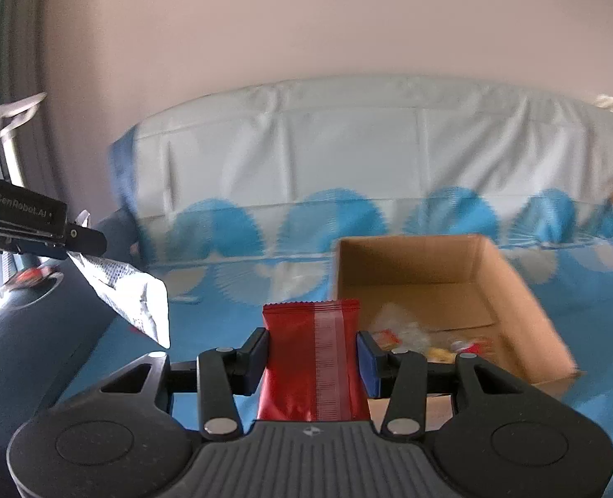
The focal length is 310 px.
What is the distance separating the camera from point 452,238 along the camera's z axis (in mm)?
528

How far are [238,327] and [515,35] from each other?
3.711ft

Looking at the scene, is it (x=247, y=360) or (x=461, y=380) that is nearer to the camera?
(x=461, y=380)

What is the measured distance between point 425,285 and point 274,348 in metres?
0.514

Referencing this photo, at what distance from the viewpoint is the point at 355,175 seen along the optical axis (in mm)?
711

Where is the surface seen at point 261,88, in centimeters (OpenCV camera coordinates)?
(-11.2, -39.6, 68.6)

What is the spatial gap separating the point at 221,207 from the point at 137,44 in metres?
0.656

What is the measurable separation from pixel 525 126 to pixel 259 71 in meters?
0.747

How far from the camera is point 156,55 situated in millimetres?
746

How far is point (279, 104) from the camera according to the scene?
2.233 ft

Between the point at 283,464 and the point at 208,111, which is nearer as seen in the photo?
the point at 283,464

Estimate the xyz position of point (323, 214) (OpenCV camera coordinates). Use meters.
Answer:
(0.040, -0.083, 0.739)

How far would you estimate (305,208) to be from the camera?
738 millimetres

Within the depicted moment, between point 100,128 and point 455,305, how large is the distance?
1182 millimetres

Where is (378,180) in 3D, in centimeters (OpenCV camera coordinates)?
(17.0, -16.3, 71.0)

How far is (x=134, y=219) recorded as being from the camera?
76.4 cm

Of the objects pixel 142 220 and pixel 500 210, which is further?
pixel 142 220

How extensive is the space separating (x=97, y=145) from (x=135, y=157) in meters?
0.356

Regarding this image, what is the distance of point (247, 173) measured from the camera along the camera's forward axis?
723 mm

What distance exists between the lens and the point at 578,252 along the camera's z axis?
0.604 meters

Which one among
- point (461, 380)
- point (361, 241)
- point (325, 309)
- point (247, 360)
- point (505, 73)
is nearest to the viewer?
point (461, 380)

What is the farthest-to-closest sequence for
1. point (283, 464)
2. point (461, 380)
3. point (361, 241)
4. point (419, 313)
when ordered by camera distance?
1. point (361, 241)
2. point (419, 313)
3. point (461, 380)
4. point (283, 464)

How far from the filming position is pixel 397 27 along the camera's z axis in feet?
2.192
